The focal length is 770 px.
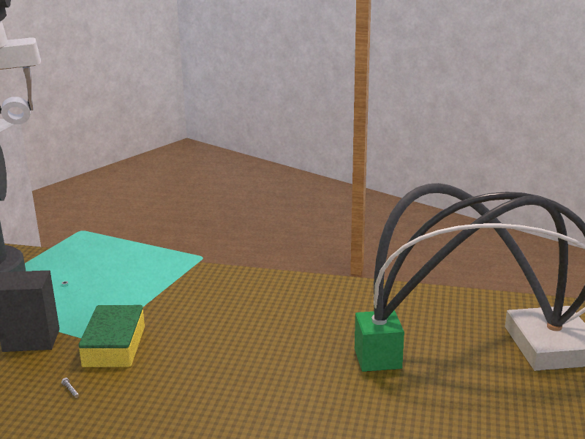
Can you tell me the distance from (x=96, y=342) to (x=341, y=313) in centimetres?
36.0

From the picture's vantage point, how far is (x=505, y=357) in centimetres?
104.7

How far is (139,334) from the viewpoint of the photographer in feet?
3.57

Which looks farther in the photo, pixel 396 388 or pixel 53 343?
pixel 53 343

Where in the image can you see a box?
(27, 311)

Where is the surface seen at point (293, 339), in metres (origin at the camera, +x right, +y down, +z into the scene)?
(0.002, 0.171, 1.093)

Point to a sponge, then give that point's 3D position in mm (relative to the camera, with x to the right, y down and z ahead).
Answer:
(112, 336), at (-244, 158, 1039)

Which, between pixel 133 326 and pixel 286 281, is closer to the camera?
pixel 133 326

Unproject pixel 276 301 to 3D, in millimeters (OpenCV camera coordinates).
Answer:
(-26, 126, 1192)

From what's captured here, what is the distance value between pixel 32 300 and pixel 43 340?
0.07 meters

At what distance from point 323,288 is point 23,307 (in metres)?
0.45

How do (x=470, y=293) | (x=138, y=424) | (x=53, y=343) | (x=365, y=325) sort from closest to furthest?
1. (x=138, y=424)
2. (x=365, y=325)
3. (x=53, y=343)
4. (x=470, y=293)

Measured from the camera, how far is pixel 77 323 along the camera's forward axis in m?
1.14

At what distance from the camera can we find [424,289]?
1.22m

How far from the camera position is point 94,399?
97.6 cm

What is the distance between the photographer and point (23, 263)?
1.26 m

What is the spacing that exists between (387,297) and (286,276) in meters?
0.28

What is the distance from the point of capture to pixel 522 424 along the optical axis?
3.023 ft

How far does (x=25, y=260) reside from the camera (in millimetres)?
1327
